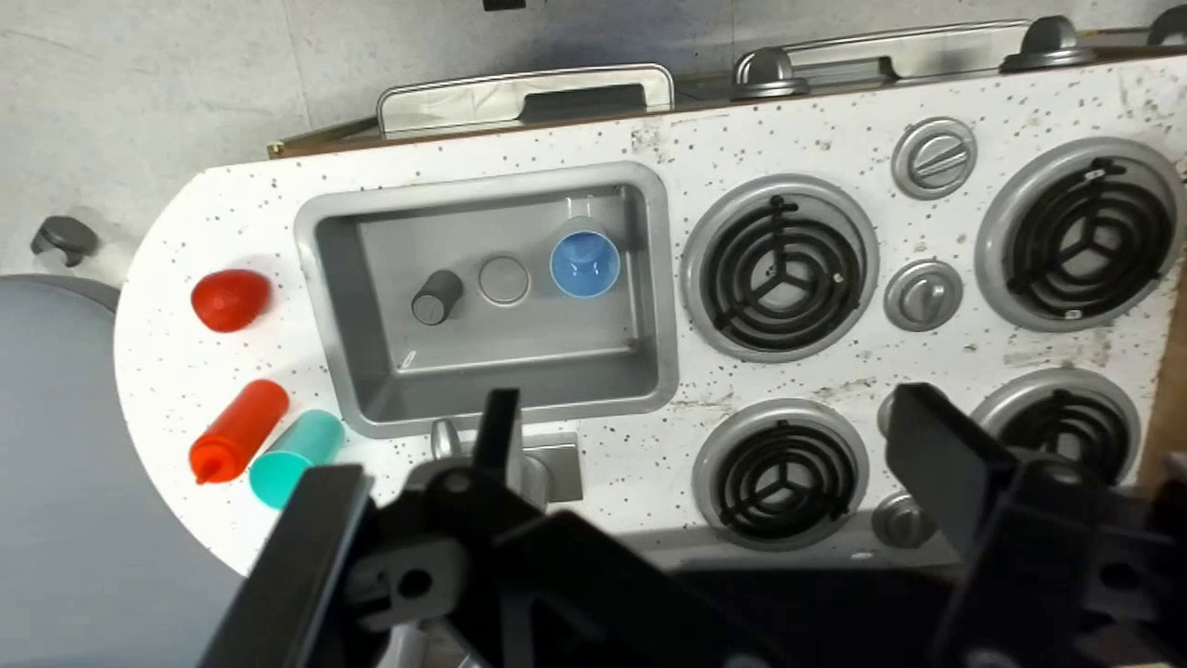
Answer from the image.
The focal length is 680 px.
Please tell me whether the sink at 491,338 or the blue cup at 584,263 is farther from the camera.
the sink
Depth estimate for the grey cylinder at 438,297, please.
48.2 cm
To pick up the blue cup at 584,263, how wide is it across?
4.8 cm
